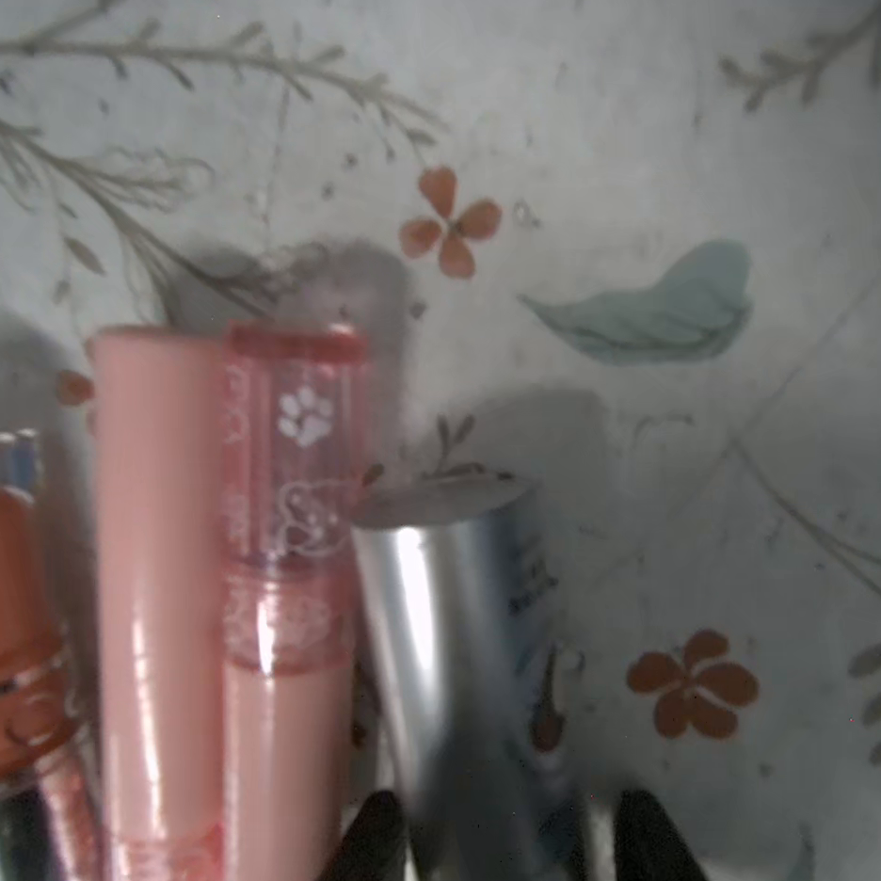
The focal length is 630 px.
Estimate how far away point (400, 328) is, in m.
0.085
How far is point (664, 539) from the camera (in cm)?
8.6
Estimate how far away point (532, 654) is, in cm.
7.6
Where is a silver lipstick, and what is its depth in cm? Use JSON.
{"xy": [455, 620], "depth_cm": 7.2}
